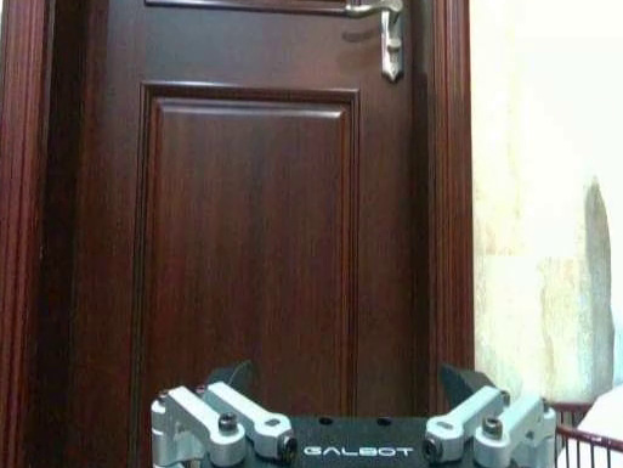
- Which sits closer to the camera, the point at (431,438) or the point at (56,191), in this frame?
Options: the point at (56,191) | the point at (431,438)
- the point at (431,438)
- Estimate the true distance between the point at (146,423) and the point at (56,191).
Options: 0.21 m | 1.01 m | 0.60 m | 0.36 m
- 0.36 m
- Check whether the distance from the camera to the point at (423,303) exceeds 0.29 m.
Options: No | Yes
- Yes
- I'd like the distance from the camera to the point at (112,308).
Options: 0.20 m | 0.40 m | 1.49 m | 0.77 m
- 0.77 m
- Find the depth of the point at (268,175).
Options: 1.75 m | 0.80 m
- 0.80 m
